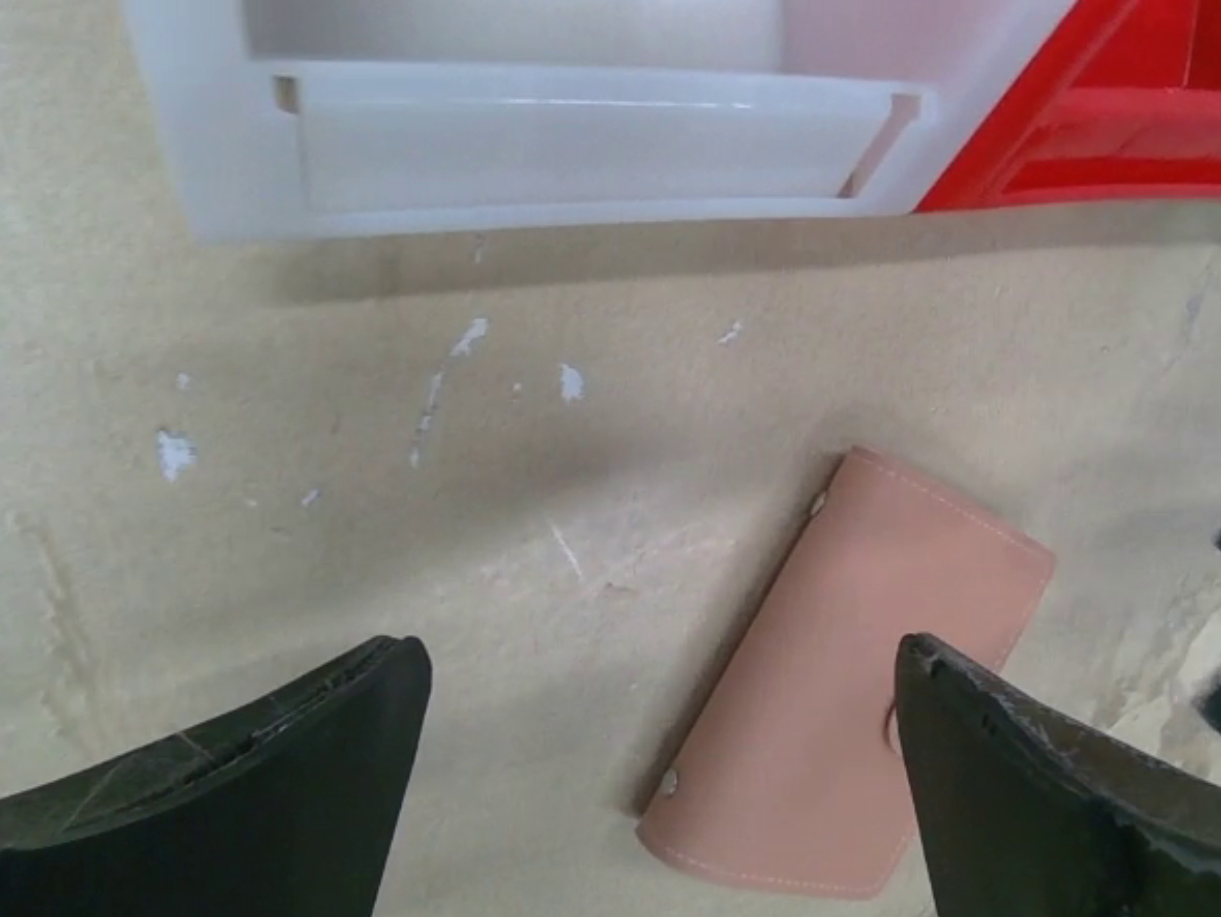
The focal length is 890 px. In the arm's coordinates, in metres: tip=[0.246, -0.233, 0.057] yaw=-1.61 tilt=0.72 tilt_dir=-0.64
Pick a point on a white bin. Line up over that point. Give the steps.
White bin: at (363, 114)
Spot straight below the gripper: (565, 572)
Offset right in the picture ≈ -0.039 m
Offset up in the picture ≈ 0.081 m
Picture right, in the arm's axes = (cos(yaw), sin(yaw)) = (cos(-1.61), sin(-1.61)) = (-0.039, -0.999)
Picture up, in the arm's axes = (-sin(yaw), cos(yaw)) = (0.999, -0.039)
Move = offset right × picture right + offset up × picture up = -0.039 × (-0.039, -0.999) + 0.081 × (0.999, -0.039) = (0.082, 0.036) m
Goal = tip + move = (0.246, -0.233) + (0.082, 0.036) = (0.328, -0.197) m
Length of the move = √(0.082² + 0.036²) = 0.090 m
Lined up before moving (within 0.02 m)? 0.090 ≥ 0.02, so no
